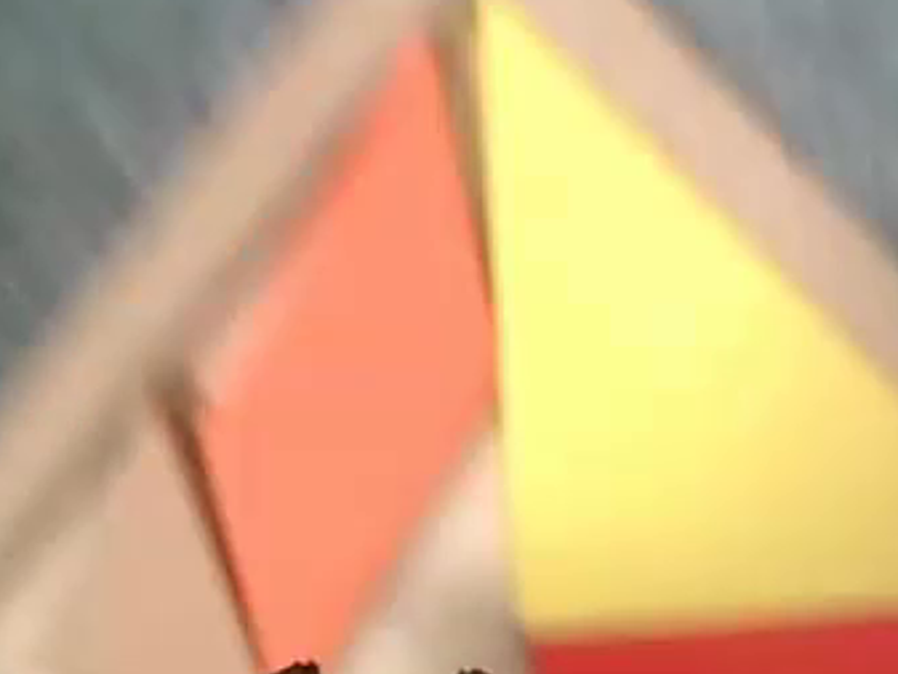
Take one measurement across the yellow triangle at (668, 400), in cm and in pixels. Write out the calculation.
True size ≈ 4.4 cm
Edge pixels: (515, 555), (788, 281)
Size in the image = √((788 - 515)² + (555 - 281)²) = 387 px
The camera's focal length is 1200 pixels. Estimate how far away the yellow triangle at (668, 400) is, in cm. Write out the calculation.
Distance from the camera = focal length · true size / size in the image = 1200 · 4.4 / 387 = 13.6 cm
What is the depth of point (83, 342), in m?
0.13
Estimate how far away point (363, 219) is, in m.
0.13
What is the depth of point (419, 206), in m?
0.13
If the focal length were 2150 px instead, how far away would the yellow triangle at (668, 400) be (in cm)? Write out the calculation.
Distance from the camera = focal length · true size / size in the image = 2150 · 4.4 / 387 = 24.4 cm
